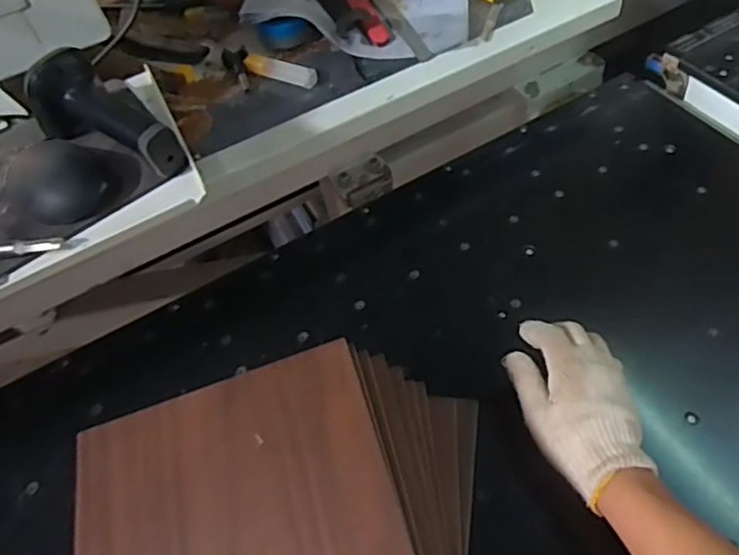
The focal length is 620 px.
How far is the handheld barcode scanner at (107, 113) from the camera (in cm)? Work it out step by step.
Endpoints: (35, 63), (169, 179)
Physical span ~ 15.0 cm
Apparent span = sqrt((169 - 35)**2 + (179 - 63)**2) = 177 px
Depth = focal length * physical span / apparent span = 620 * 15.0 / 177 = 52.5 cm
